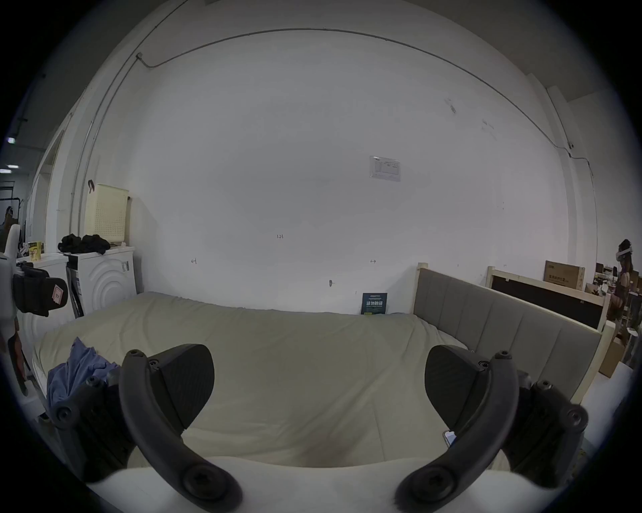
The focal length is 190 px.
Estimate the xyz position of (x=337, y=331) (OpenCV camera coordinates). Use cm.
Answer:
(7.7, 35.8, 86.2)

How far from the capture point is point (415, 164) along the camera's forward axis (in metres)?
1.122

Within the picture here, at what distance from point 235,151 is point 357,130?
32.35 inches

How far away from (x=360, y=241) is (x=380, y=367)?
79.0cm

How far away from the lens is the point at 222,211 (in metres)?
1.106

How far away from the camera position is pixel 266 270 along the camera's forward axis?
1.186m

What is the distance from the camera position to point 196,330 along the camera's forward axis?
2.319ft

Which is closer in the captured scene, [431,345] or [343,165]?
[431,345]

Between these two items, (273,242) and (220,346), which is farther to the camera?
(273,242)

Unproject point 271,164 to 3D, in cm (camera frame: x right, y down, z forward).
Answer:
(-31.3, -58.5, 108.8)

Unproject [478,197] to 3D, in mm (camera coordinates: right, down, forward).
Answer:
(1330, -500, 1199)

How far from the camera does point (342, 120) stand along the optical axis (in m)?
1.044

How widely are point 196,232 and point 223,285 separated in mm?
408

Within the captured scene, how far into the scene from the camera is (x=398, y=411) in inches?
15.18

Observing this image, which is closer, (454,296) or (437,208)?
(454,296)

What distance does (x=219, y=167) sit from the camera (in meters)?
1.060

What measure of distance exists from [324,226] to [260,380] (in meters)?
0.913

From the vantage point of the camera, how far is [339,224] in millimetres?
1178

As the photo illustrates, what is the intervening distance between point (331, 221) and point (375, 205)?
30.5 cm

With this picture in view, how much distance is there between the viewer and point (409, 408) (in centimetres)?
38.9

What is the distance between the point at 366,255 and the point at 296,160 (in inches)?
30.10
